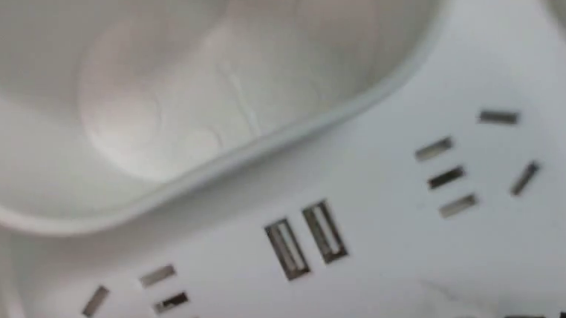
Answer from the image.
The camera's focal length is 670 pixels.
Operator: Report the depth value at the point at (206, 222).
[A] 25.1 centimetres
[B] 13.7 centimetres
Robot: B
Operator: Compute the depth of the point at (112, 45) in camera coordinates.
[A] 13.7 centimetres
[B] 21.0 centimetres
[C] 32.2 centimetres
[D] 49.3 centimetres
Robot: A
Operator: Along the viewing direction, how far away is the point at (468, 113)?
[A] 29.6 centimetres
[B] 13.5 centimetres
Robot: B
